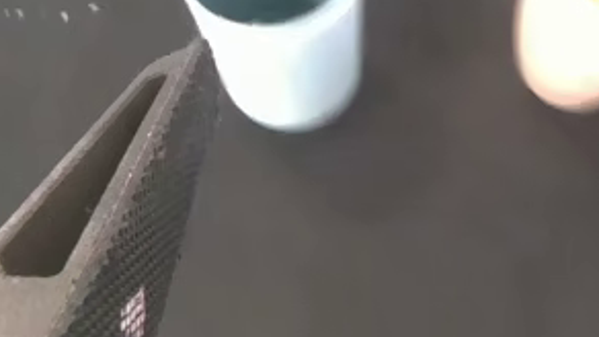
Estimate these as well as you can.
camera depth of the point at (349, 327) (inches): 11.8
camera depth of the point at (505, 97) (inches): 13.2
camera depth of the point at (228, 231) (inches): 12.7
camera depth of the point at (589, 192) (inches): 12.4
camera depth of the point at (292, 165) (inches): 13.1
